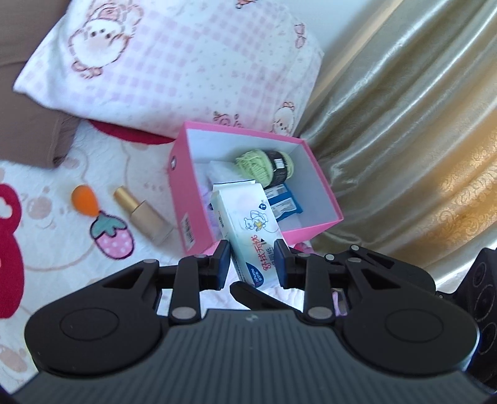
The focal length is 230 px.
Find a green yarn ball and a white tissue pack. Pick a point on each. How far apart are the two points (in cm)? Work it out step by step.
Green yarn ball: pixel (264, 164), depth ≈ 44.8 cm
White tissue pack: pixel (245, 226), depth ≈ 15.4 cm
Difference in the image plane ≈ 8.2 cm
Depth difference = 44.8 - 15.4 = 29.4 cm
Total distance = √(difference in the image plane² + depth difference²) = √(8.2² + 29.4²) = 30.5 cm
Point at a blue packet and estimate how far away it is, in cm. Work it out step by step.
Position in the image: (284, 202)
Edge pixels: (277, 185), (289, 216)
Size in the image = √((289 - 277)² + (216 - 185)²) = 33 px
Physical size ≈ 7.0 cm
Depth = focal length · physical size / size in the image = 230 · 7.0 / 33 = 48.8 cm
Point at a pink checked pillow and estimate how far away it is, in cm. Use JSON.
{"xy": [174, 65], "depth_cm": 34.6}
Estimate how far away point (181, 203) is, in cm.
34.9
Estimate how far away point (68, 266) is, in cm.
23.4
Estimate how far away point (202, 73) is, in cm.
39.2
